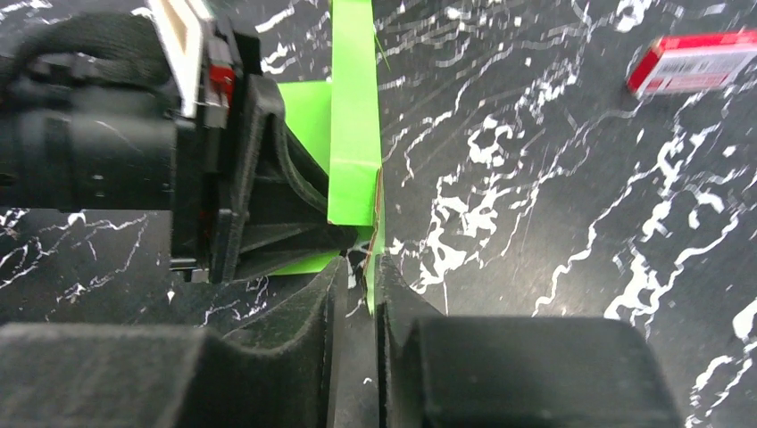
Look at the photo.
L/R offset to the box at pixel (694,62) from the tips? 23.3 centimeters right
How far forward, along the gripper's axis, is the box at pixel (694,62) from the tips of the jaws? approx. 17.2 centimeters
